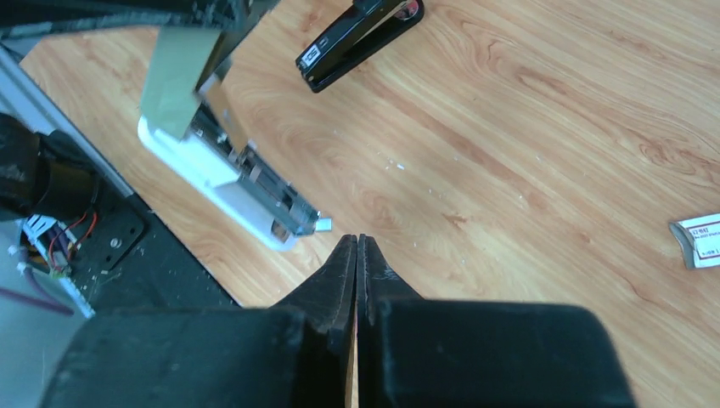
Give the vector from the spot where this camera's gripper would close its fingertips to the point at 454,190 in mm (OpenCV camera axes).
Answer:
(100, -29, 199)

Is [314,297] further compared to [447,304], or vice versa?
[314,297]

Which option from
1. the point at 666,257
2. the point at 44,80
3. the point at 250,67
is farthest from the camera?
the point at 44,80

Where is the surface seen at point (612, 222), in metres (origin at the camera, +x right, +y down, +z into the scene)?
(0.224, 0.018, 0.315)

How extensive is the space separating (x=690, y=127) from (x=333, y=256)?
372 mm

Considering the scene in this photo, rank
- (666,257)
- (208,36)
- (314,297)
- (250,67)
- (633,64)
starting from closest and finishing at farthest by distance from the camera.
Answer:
(314,297) → (208,36) → (666,257) → (633,64) → (250,67)

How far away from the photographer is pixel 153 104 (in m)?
0.136

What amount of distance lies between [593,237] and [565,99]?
0.433 ft

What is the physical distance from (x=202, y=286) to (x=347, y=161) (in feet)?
0.653

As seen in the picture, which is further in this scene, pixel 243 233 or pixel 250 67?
pixel 250 67

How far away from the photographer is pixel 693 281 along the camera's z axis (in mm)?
294

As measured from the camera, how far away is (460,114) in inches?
14.30

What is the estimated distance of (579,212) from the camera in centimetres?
32.2

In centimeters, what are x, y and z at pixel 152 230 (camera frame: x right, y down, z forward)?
(-22.8, 3.2, 40.4)

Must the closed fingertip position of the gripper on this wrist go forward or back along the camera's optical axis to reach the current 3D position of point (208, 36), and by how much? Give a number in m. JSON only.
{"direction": "back", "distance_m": 0.035}

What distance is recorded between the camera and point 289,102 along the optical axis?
406 millimetres

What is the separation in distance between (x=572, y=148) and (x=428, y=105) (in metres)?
0.141

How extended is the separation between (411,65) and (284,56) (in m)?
0.147

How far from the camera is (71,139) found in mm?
447

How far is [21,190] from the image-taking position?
0.323m

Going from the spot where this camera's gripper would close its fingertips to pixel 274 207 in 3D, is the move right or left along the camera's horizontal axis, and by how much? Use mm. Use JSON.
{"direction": "left", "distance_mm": 39}

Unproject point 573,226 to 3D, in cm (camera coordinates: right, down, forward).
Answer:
(19.3, 2.2, 32.1)

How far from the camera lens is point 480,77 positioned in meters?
0.367

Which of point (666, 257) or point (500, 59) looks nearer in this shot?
point (666, 257)

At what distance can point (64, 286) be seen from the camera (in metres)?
0.409

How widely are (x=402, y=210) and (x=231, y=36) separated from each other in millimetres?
261

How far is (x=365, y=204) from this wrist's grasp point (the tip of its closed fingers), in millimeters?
216
